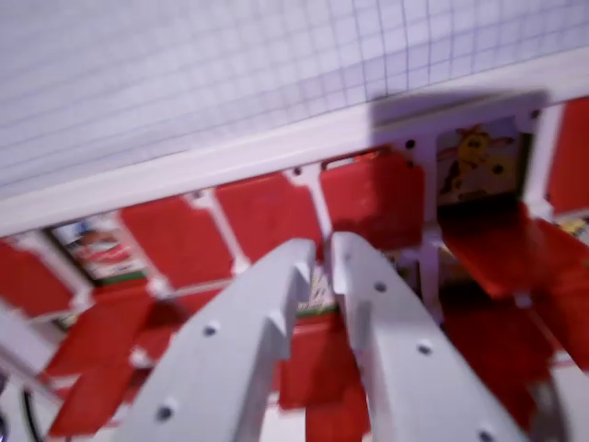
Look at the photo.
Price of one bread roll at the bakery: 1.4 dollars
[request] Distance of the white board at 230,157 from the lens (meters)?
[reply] approximately 0.085 m
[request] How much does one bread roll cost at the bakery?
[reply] One bread roll costs 1.4 dollars.
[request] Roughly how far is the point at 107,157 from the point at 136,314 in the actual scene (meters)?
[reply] approximately 0.052 m
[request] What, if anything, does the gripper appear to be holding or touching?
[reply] The gripper's tips are over a board with red flaps, but it doesn't clearly appear to be holding anything.
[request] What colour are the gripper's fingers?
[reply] The gripper's fingers are light grey.
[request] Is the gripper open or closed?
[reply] The gripper looks closed or very nearly closed.
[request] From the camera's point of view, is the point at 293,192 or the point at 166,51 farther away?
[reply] the point at 293,192
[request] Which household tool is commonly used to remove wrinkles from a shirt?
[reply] A clothes iron is commonly used to remove wrinkles from a shirt.
